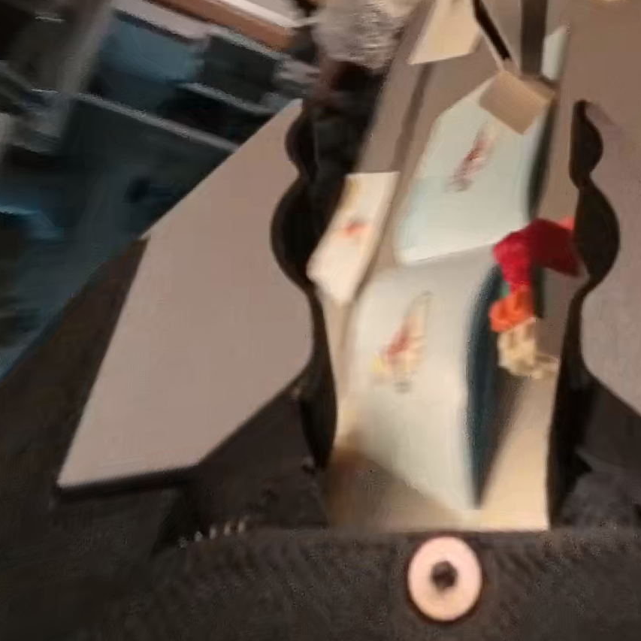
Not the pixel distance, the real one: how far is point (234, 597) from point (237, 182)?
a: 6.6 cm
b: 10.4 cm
a

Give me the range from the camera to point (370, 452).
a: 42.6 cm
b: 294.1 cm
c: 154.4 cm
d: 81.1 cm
a

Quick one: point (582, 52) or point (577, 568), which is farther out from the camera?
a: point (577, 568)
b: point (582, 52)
b

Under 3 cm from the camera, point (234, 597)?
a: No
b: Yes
a

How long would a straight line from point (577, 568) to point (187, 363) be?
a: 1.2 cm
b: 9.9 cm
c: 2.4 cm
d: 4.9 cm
d

